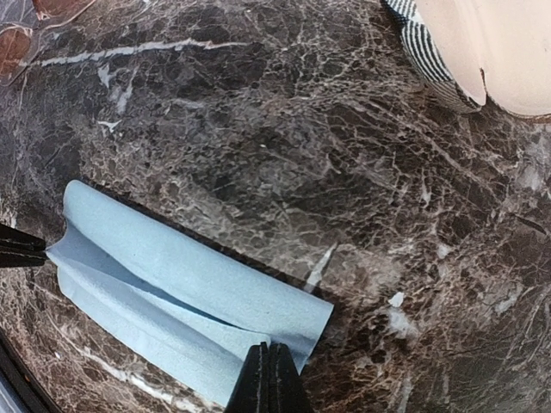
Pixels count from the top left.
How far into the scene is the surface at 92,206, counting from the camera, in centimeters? 12.7
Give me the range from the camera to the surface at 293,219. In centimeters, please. 10.8
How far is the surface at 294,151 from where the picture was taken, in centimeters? 11.0
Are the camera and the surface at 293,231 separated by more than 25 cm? No.
